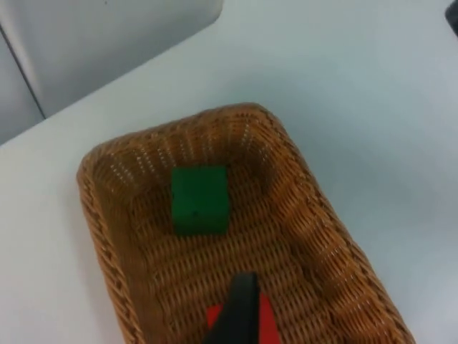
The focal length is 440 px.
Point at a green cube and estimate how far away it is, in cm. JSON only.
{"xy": [199, 198], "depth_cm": 38.2}
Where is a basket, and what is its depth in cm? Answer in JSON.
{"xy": [321, 236], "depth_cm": 38.5}
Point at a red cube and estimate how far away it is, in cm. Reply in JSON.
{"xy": [267, 322], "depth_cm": 33.2}
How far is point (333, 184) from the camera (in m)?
0.469
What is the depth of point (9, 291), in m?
0.394
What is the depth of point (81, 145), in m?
0.475
